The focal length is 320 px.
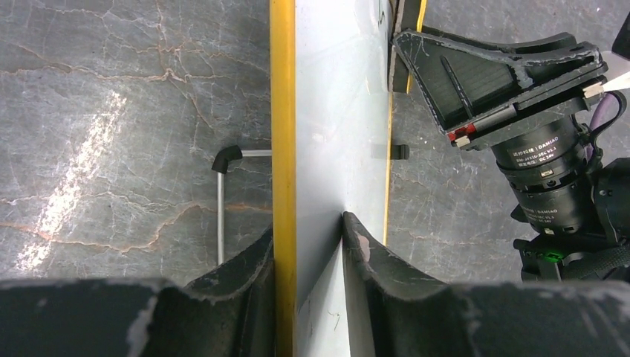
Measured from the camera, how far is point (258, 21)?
0.235 metres

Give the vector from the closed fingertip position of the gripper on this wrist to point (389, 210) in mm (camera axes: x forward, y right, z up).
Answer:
(174, 72, -12)

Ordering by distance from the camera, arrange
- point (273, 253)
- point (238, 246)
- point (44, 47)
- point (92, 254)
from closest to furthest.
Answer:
1. point (273, 253)
2. point (44, 47)
3. point (92, 254)
4. point (238, 246)

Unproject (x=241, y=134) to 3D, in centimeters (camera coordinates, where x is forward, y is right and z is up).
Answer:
(24.5, -6.0, 3.5)

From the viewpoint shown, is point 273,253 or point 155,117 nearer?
point 273,253

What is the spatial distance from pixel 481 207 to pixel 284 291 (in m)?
0.350

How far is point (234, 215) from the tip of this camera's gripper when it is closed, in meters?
0.124

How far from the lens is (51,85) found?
190 millimetres

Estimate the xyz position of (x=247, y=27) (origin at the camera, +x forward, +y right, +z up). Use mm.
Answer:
(233, -53, 110)

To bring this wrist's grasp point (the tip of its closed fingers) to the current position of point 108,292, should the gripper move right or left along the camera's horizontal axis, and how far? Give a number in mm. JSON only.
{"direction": "left", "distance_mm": 20}

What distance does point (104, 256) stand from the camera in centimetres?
21.9

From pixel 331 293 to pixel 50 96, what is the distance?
7.92 inches

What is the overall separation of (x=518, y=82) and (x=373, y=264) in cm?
19.0

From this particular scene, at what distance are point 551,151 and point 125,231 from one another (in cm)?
30.5

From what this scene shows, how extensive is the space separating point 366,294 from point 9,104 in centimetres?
23.2

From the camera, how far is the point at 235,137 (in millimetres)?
243

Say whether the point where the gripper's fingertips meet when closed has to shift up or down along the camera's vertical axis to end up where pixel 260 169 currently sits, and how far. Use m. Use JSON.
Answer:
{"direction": "up", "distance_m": 0.026}

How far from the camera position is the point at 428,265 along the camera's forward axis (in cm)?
36.3

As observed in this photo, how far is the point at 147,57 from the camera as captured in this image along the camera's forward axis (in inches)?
8.23

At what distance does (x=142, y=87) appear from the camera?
0.211 metres

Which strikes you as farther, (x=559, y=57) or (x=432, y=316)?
(x=559, y=57)

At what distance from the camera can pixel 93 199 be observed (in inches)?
8.27

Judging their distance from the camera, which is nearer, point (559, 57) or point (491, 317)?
point (491, 317)

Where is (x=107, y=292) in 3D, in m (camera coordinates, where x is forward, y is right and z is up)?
(0.033, -0.022, -0.012)

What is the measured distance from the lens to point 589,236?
9.58 inches

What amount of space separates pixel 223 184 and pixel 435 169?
0.218 m

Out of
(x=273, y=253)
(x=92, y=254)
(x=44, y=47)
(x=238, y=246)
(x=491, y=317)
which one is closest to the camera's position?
(x=491, y=317)
